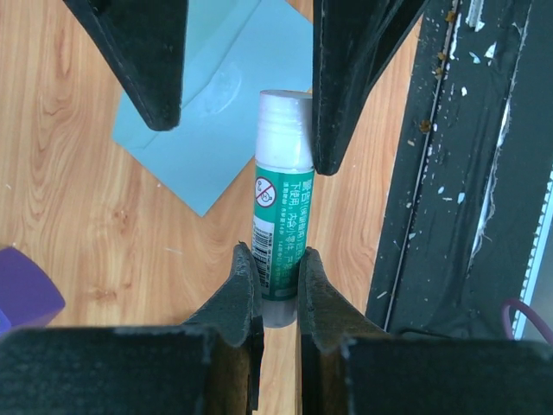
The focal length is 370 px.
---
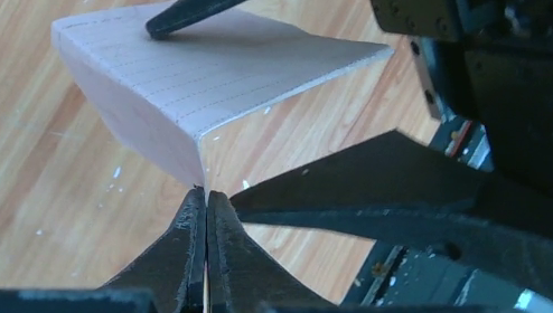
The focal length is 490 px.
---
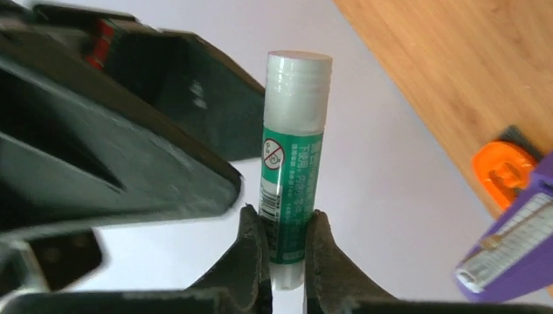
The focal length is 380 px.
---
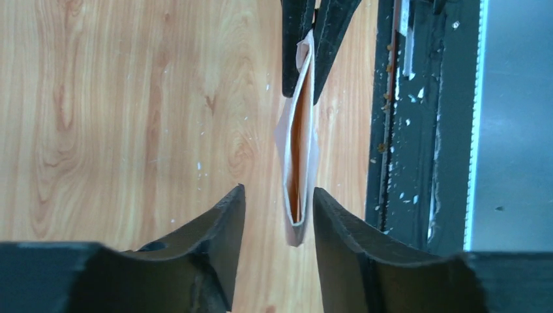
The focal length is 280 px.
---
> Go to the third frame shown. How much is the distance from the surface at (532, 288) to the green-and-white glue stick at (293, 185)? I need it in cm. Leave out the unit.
35.8
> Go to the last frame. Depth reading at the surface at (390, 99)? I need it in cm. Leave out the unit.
37.5
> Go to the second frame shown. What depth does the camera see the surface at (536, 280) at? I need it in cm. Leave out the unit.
13.1
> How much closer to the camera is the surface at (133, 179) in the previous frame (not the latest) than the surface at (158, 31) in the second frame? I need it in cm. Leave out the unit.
4.8
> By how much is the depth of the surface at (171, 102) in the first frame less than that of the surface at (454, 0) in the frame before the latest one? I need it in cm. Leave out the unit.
30.5
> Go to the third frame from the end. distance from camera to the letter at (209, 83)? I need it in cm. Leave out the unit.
14.0
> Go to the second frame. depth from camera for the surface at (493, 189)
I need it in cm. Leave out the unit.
14.6
